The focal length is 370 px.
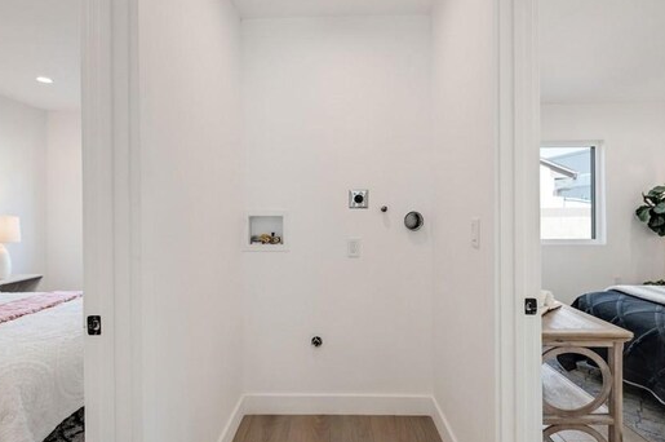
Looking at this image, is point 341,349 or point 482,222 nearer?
point 482,222

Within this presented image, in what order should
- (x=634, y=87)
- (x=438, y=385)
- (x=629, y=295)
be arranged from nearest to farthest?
1. (x=438, y=385)
2. (x=629, y=295)
3. (x=634, y=87)

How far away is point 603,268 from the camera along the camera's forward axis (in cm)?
434

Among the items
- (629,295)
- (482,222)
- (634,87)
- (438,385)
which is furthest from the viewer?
(634,87)

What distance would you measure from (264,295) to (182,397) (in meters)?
1.00

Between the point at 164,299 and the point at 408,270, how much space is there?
1.51m

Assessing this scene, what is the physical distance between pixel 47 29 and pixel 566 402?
4.44 m

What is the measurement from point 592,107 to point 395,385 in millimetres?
4028

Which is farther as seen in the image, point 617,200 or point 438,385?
point 617,200

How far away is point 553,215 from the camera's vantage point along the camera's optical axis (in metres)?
4.52

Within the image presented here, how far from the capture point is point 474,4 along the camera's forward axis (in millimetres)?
1626

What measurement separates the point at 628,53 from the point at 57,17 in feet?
14.2

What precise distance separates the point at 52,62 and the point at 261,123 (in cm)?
224

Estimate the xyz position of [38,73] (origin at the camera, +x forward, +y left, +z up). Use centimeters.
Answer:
(347, 268, 134)

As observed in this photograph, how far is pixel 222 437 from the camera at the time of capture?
1882mm

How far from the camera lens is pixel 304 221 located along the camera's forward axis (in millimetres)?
2409

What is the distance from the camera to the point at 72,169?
4545 mm

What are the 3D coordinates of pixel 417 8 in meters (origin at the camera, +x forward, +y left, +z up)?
(2.36, -0.52, 1.29)

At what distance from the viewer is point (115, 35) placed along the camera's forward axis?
1144 mm

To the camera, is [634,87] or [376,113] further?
[634,87]

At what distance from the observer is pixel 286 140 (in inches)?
95.1

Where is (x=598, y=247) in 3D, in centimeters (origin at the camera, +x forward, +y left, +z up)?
(436, -311, -32)

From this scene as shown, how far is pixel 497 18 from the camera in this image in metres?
1.39
